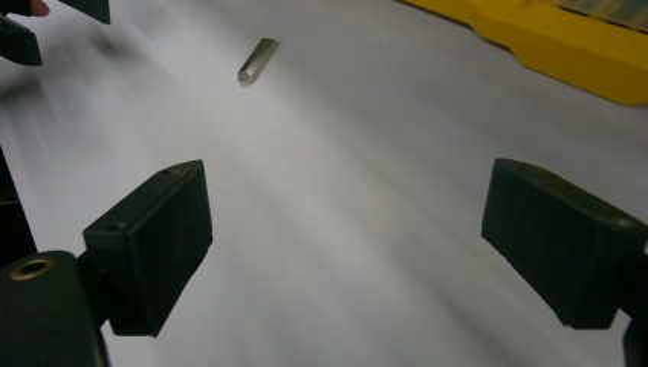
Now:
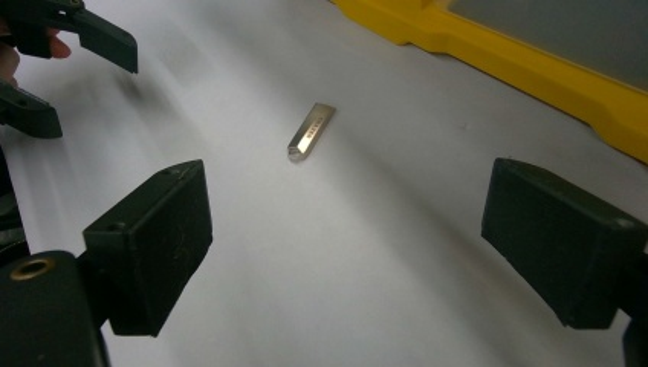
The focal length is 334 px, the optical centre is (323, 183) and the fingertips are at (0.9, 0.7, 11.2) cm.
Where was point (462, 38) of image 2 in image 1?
out of view
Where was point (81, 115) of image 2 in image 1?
[60, 71]
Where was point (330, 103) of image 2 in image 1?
[275, 37]
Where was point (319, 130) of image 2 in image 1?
[265, 58]
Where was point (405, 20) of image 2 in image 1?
out of view
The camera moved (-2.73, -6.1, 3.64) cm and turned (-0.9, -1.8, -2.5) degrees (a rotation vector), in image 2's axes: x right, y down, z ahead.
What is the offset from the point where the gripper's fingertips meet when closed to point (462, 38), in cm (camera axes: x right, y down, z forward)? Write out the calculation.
Match in image 1: out of view, so can't triangulate
Depth by eye ≈ 16.5 cm
Right of the camera = (x - centre x) × depth / focal length = (462 - 323) × 16.5 / 334 = 6.9 cm
Down from the camera = (y - centre y) × depth / focal length = (38 - 183) × 16.5 / 334 = -7.2 cm
Offset = (right, down, depth) - fingertips = (6.9, -7.2, 16.5) - (0.9, 0.7, 11.2) = (6.0, -7.9, 5.3) cm
Is that point where the fingertips would close? no
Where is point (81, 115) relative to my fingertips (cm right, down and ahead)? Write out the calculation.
Match in image 1: (60, 71)
Lens distortion: small
With the camera's turn undone = (60, 71) rotated by (0.9, 1.8, 2.5) degrees = (80, 57)
Parallax in y = 57 - 115 = -58 px
Pixels from centre = 57 - 183 = -126 px
Depth = (focal length × move down - pixels from centre × move ahead) / parallax = (334 × (-6.1) - (-126) × 3.64) / (-58) = (-2037.4 - (-458.64)) / (-58) = -1578.76 / (-58) = 27.2 cm
Right of the camera ≈ -19.9 cm
Down from the camera ≈ -5.6 cm
Offset = (right, down, depth) - fingertips = (-19.9, -5.6, 27.2) - (0.9, 0.7, 11.2) = (-20.8, -6.3, 16.0) cm
Is that point where the fingertips would close? no
